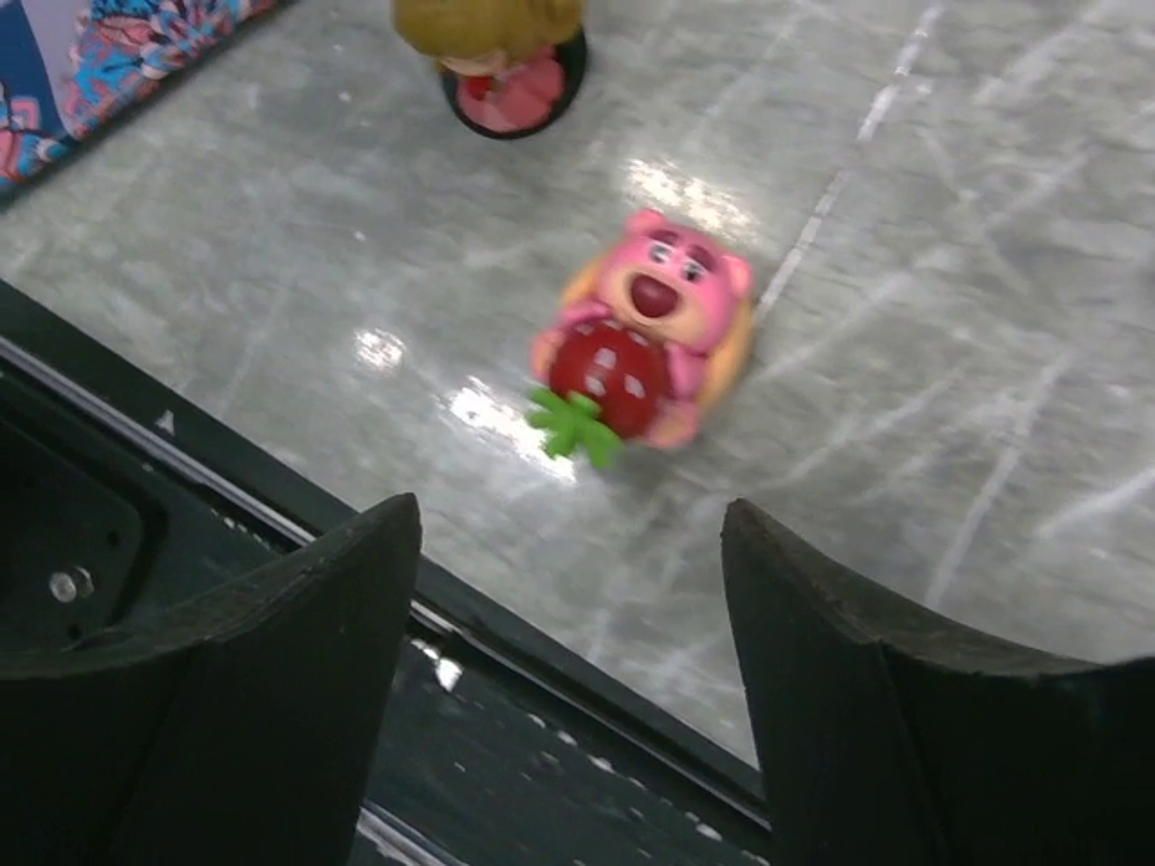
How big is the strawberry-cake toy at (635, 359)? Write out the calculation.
True size: about 6.3 cm
Opposite edges: (582, 449), (710, 236)
Size in pixels = sqrt((710 - 582)^2 + (449 - 236)^2) = 249 px
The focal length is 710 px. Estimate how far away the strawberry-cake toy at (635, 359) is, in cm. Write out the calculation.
Depth = focal length * true size / size in pixels = 710 * 6.3 / 249 = 18.0 cm
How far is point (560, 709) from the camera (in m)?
0.229
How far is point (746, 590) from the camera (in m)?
0.123
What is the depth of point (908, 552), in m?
0.202
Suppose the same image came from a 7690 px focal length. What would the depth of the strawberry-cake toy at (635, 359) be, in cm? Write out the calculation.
Depth = focal length * true size / size in pixels = 7690 * 6.3 / 249 = 194.6 cm
